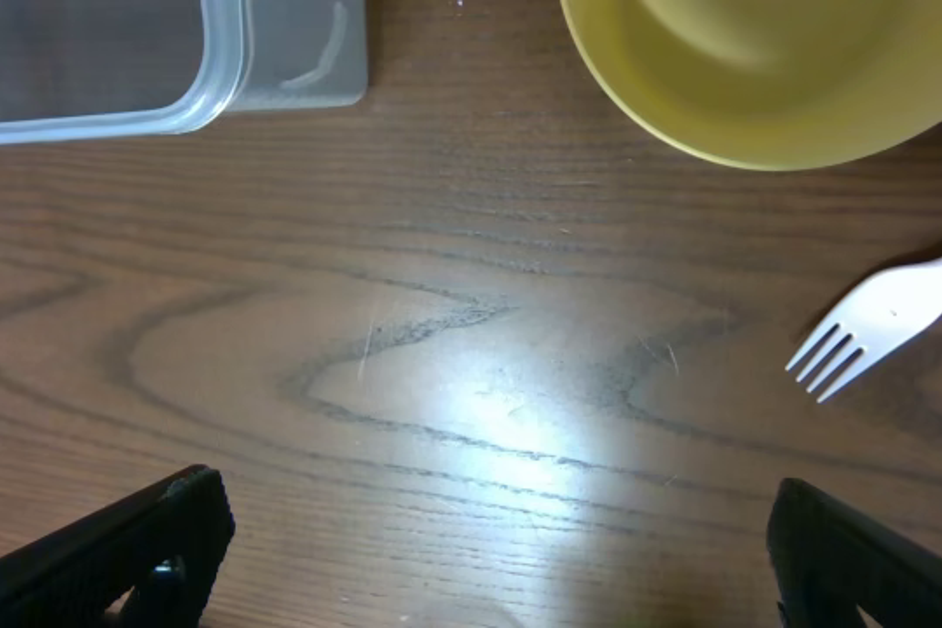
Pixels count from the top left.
(1) In the picture from the camera on the wrist, what's the up/down difference between the pale yellow cup and the gripper's direction line?
A. up: 0.063 meters B. down: 0.063 meters
Solution: A. up: 0.063 meters
(2) Is the pale yellow cup found on the right side of the jaws from the camera's view?
A. No B. Yes
Solution: B. Yes
(3) What is the lateral distance, with direction, from the gripper tips to the white plastic fork?
A. left: 0.136 meters B. right: 0.136 meters
Solution: B. right: 0.136 meters
(4) Give the along-axis distance from the fingertip plane to the white plastic fork.
A. 0.220 meters B. 0.478 meters C. 0.046 meters D. 0.101 meters
Solution: D. 0.101 meters
(5) In the approach direction, what's the distance between the fingertips and the pale yellow cup?
A. 0.122 meters B. 0.284 meters C. 0.186 meters
Solution: A. 0.122 meters
